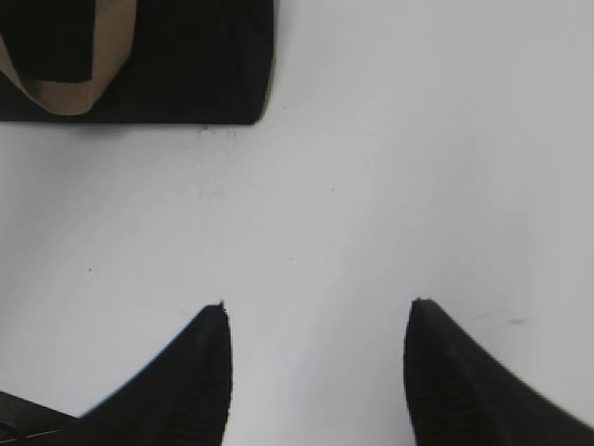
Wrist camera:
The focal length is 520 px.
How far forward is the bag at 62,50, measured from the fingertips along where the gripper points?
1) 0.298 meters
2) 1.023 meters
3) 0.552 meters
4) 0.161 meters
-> 1
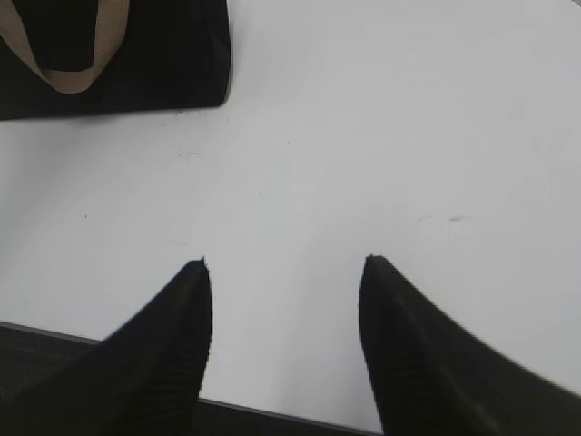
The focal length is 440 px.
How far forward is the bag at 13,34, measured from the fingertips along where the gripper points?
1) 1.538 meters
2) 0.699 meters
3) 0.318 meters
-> 3
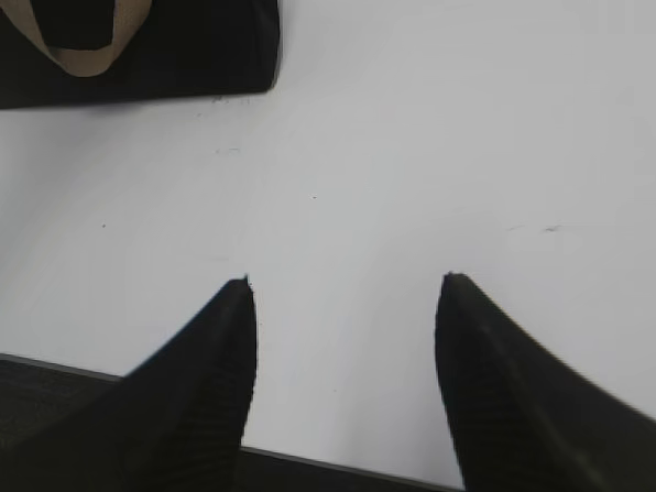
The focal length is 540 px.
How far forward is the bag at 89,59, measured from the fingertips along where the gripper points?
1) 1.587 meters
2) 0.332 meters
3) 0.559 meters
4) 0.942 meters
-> 2
